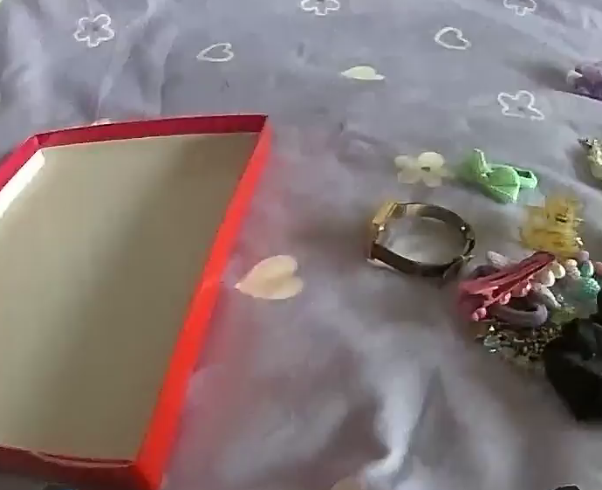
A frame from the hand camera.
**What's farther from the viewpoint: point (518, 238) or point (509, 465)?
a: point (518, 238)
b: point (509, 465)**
a

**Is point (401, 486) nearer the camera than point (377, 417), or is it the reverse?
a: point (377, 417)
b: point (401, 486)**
b

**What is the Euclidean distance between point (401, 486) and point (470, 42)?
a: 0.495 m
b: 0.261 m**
a

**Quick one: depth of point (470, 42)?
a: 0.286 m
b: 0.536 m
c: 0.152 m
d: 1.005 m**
b

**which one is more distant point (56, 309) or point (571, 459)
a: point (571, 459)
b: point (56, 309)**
b

